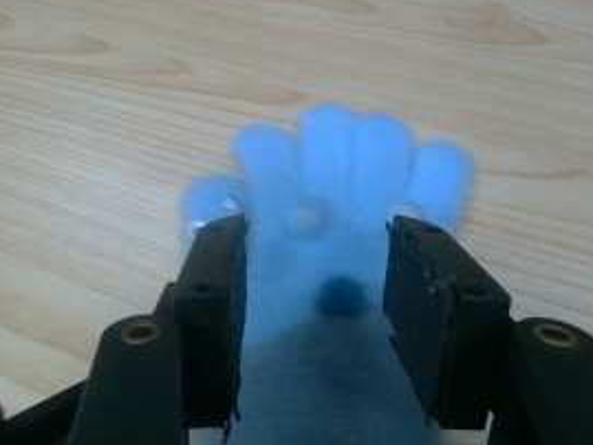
1. depth of pixel 589,45
Answer in mm.
192 millimeters
2. Estimate the true distance between pixel 589,45 and pixel 508,115. Answer in mm.
53 millimeters
3. Is pixel 508,115 at less than 80 millimeters from the camera? Reply YES or NO.
NO
4. Is pixel 488,5 set back farther from the camera than pixel 219,137? Reply YES or NO.
YES
5. Depth-wise, how much farther is pixel 294,84 than pixel 406,415 in mm?
72 millimeters
